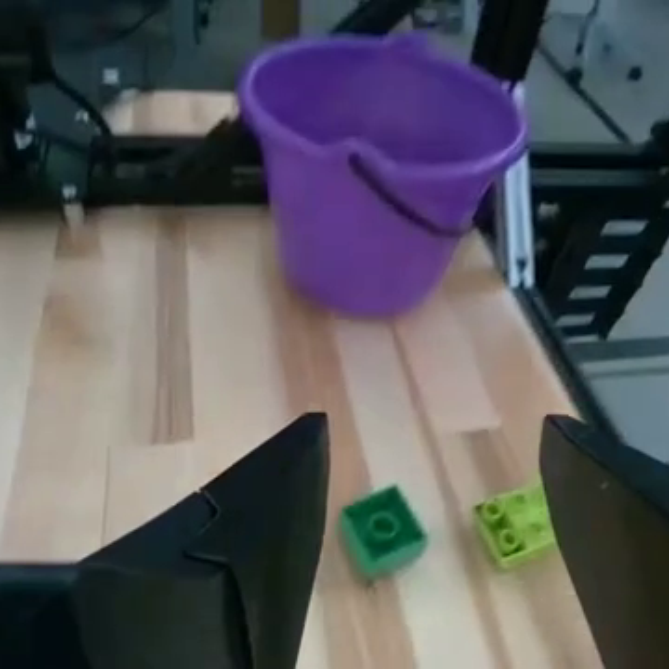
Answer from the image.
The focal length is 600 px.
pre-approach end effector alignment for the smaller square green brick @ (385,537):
left 1 cm, down 13 cm
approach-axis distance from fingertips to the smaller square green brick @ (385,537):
14 cm
